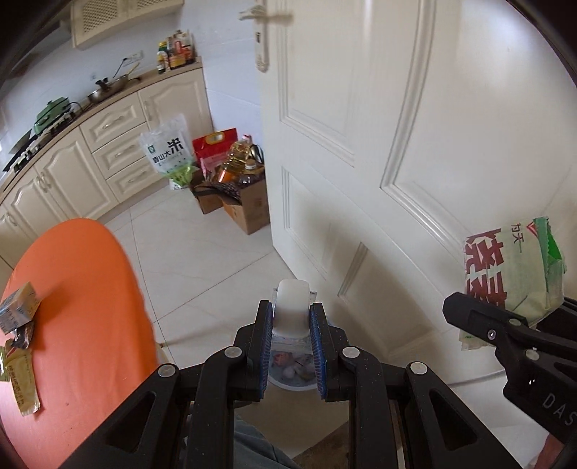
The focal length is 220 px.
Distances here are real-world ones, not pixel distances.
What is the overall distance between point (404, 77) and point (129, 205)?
1.670 meters

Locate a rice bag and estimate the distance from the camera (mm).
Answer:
(168, 151), 1124 mm

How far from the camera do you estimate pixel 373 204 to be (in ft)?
1.288

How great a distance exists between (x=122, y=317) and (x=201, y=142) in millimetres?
1068

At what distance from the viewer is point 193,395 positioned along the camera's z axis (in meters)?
0.061

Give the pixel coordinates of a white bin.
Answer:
(291,371)

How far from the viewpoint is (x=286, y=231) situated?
86.0 cm

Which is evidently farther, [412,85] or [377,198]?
[377,198]

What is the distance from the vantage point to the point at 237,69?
68.8 cm

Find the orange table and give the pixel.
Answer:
[82, 306]

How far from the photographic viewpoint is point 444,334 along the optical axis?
13.93 inches

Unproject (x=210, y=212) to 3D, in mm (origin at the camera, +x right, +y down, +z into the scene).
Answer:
(-456, -218, 1230)

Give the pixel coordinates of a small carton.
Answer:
(19, 306)

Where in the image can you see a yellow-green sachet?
(19, 382)

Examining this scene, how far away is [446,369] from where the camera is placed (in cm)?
38.0

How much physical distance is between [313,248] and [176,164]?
3.471 feet

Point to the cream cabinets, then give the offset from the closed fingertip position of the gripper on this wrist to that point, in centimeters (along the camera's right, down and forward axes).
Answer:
(108,151), offset (-108.5, -63.0, 79.1)

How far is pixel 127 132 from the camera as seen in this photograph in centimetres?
93.4

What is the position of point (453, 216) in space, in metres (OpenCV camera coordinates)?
(0.230, -0.048, 0.254)

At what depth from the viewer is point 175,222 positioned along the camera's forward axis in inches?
47.22

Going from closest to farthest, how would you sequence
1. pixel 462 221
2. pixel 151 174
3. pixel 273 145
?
pixel 462 221 < pixel 273 145 < pixel 151 174

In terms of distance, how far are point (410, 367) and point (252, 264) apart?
0.995 meters

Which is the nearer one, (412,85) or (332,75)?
(412,85)
